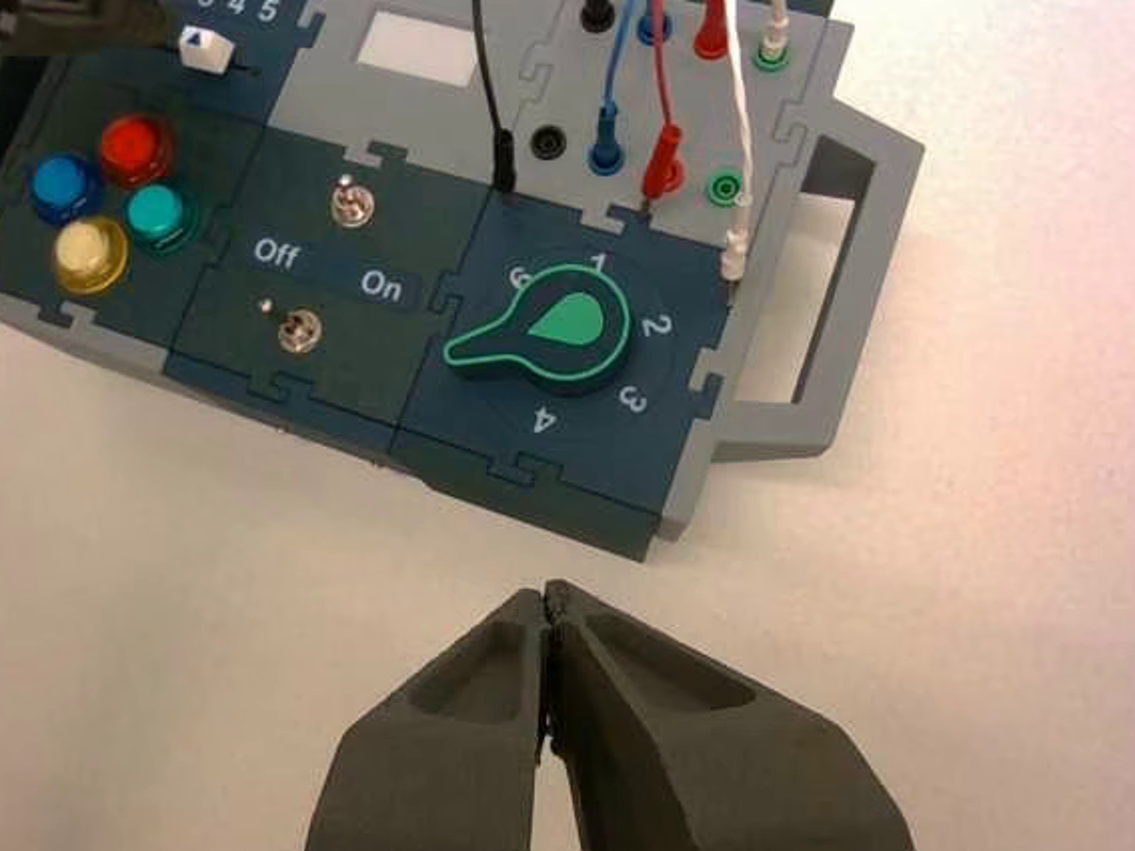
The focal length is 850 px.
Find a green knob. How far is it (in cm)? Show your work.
Position in the image: (563, 325)
Edge pixels: (512, 299), (585, 392)
Apparent span = √((585 - 512)² + (392 - 299)²) = 118 px
Real span ≈ 4.1 cm
Distance = focal length × real span / apparent span = 850 × 4.1 / 118 = 29.5 cm
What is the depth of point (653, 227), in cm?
31.1
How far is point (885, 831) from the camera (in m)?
0.070
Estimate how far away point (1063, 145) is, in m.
0.377
